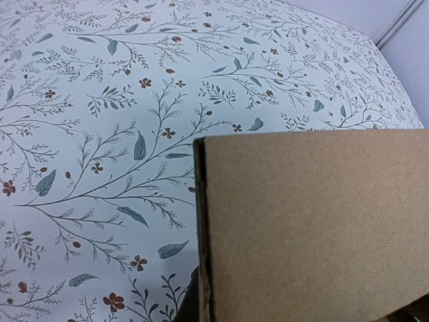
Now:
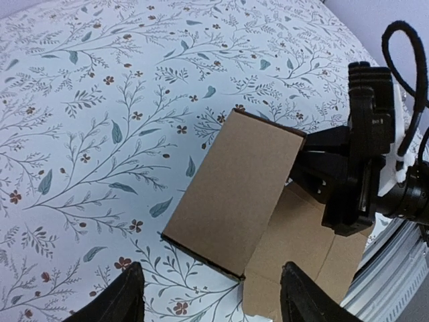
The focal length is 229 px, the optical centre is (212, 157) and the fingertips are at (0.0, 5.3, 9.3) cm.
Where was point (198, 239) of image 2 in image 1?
out of view
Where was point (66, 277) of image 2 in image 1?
[45, 295]
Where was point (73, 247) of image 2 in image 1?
[60, 266]
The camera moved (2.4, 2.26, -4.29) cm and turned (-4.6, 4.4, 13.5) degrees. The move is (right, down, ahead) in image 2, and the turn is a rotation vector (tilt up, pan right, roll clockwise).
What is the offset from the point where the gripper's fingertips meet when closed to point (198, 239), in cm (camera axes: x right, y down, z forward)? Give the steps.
In image 1: out of view, so can't triangulate
Estimated depth: about 13.8 cm
Right of the camera: about -0.9 cm
Down from the camera: about 5.1 cm
From the fingertips = (right, down, depth) - fingertips = (-0.9, 5.1, 13.8) - (0.0, 5.3, 9.3) = (-0.9, -0.2, 4.5) cm
If I closed now, would that point be between the fingertips? no
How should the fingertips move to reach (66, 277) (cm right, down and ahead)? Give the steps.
In image 1: (45, 295)
Lens distortion: too large to triangulate
Estimated depth: about 19.3 cm
Right of the camera: about -16.1 cm
Down from the camera: about 13.2 cm
From the fingertips = (right, down, depth) - fingertips = (-16.1, 13.2, 19.3) - (0.0, 5.3, 9.3) = (-16.1, 7.9, 10.0) cm
If I closed now, would that point be between the fingertips? no
